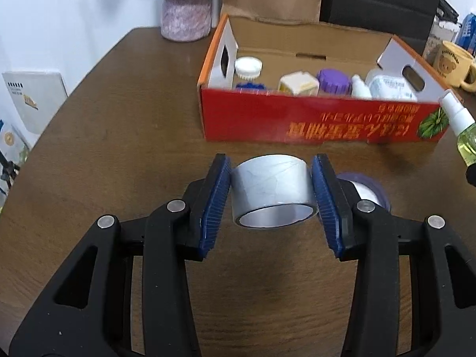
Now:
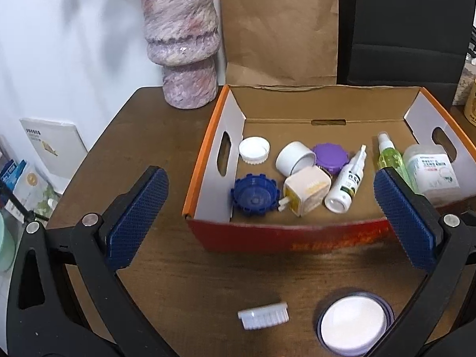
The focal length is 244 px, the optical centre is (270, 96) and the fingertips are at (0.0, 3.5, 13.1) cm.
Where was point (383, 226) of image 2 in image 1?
[368, 110]
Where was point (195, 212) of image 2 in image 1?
[208, 84]
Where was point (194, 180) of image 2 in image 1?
[206, 66]
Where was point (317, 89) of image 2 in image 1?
[303, 24]
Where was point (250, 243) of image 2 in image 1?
[253, 122]
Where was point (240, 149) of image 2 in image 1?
[236, 65]
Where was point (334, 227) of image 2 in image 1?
[329, 98]
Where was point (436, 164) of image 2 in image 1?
[396, 83]
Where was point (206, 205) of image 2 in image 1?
[215, 86]
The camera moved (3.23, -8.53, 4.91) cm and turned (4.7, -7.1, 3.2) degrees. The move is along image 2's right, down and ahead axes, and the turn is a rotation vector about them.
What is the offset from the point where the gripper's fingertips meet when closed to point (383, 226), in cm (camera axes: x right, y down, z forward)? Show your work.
In image 1: (368, 110)
Lens distortion: too large to triangulate
Depth ≈ 17.2 cm
Right of the camera ≈ 9.7 cm
Down from the camera ≈ 11.2 cm
From the fingertips = (right, down, depth) - fingertips = (9.7, 11.2, 17.2) - (0.0, 3.5, 13.1) = (9.7, 7.7, 4.1) cm
Between the fingers? no
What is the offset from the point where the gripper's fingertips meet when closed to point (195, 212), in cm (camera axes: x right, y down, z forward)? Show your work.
In image 1: (208, 84)
Lens distortion: too large to triangulate
Depth ≈ 18.0 cm
Right of the camera ≈ -6.2 cm
Down from the camera ≈ 9.7 cm
From the fingertips = (right, down, depth) - fingertips = (-6.2, 9.7, 18.0) - (0.0, 3.5, 13.1) = (-6.2, 6.2, 4.9) cm
Between the fingers? no
